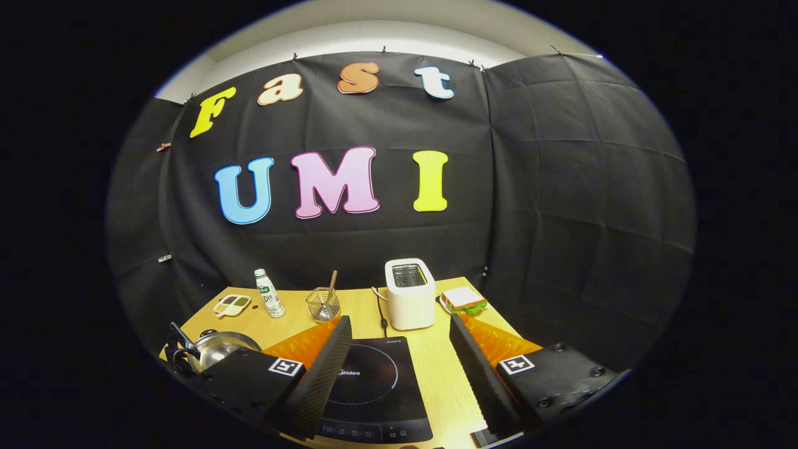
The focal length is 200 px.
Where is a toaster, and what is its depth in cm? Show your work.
Pixel: (409, 292)
Opposite edges: (387, 295), (435, 293)
Size in the image = sqrt((435 - 387)**2 + (295 - 293)**2) = 48 px
Real size ~ 11.8 cm
Distance = focal length * real size / size in the image = 200 * 11.8 / 48 = 49.2 cm
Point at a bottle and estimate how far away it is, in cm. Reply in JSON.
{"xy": [268, 292], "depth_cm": 52.2}
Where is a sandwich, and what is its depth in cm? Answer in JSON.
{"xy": [464, 300], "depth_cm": 53.6}
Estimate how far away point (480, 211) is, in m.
0.958
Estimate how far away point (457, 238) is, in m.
0.957
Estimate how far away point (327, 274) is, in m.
0.874
